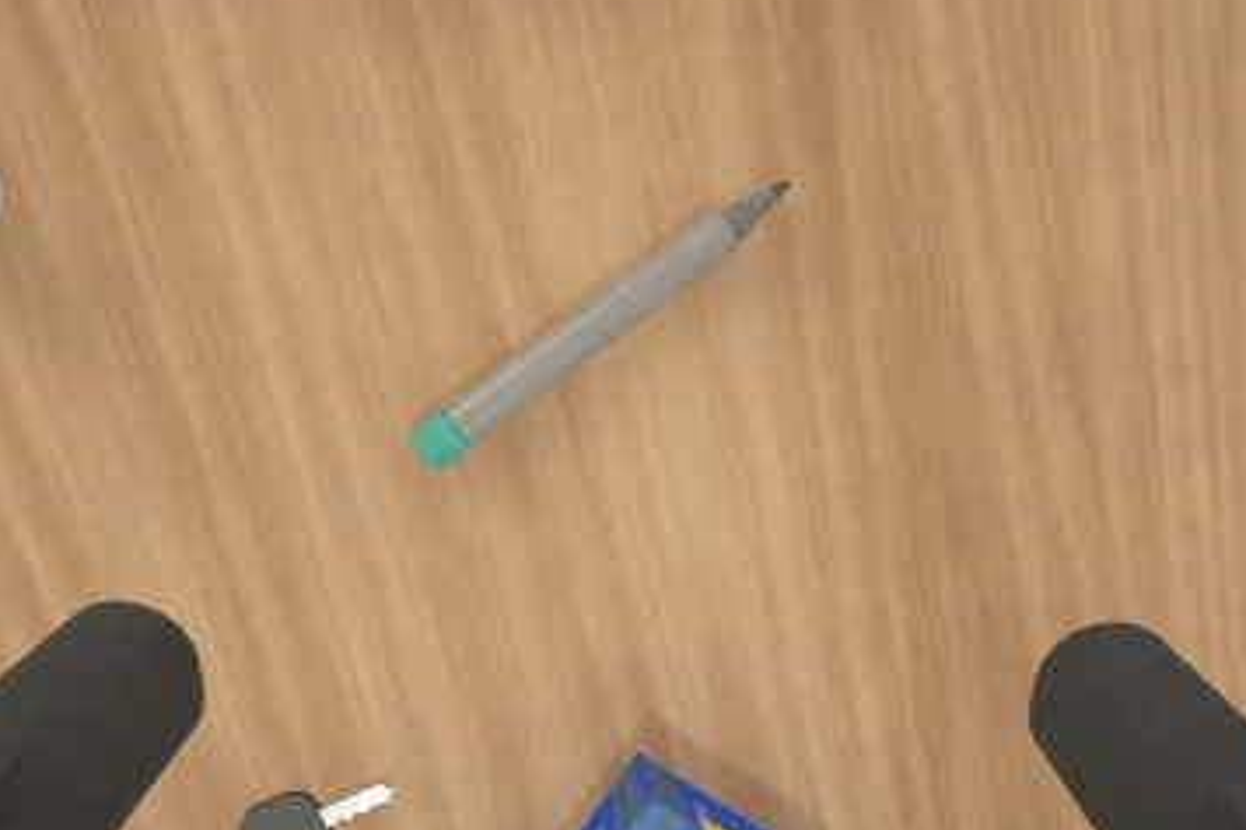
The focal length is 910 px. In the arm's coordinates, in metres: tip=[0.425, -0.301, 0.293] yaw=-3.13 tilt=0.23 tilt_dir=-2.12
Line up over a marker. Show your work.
Marker: pixel (589, 330)
Going straight down, the gripper lands at: (547, 439)
Gap right in the picture ≈ 0.011 m
Gap up in the picture ≈ 0.034 m
Picture right, in the arm's axes = (cos(yaw), sin(yaw)) = (cos(-3.13), sin(-3.13)) = (-1.000, -0.012)
Picture up, in the arm's axes = (-sin(yaw), cos(yaw)) = (0.012, -1.000)
Move = gap right · picture right + gap up · picture up = 0.011 · (-1.000, -0.012) + 0.034 · (0.012, -1.000) = (-0.011, -0.034) m
Target = tip + move = (0.425, -0.301) + (-0.011, -0.034) = (0.414, -0.335) m
Length of the move = √((-0.011)² + (-0.034)²) = 0.036 m
Lined up before the move (within 0.02 m)? 0.036 ≥ 0.02, so no
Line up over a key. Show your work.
Key: pixel (299, 828)
Going straight down, the gripper lands at: (547, 439)
Gap right in the picture ≈ -0.080 m
Gap up in the picture ≈ -0.128 m
Picture right, in the arm's axes = (cos(yaw), sin(yaw)) = (cos(-3.13), sin(-3.13)) = (-1.000, -0.012)
Picture up, in the arm's axes = (-sin(yaw), cos(yaw)) = (0.012, -1.000)
Move = gap right · picture right + gap up · picture up = -0.080 · (-1.000, -0.012) + (-0.128) · (0.012, -1.000) = (0.078, 0.129) m
Target = tip + move = (0.425, -0.301) + (0.078, 0.129) = (0.503, -0.172) m
Length of the move = √(0.078² + 0.129²) = 0.151 m
Lined up before the move (within 0.02 m)? 0.151 ≥ 0.02, so no
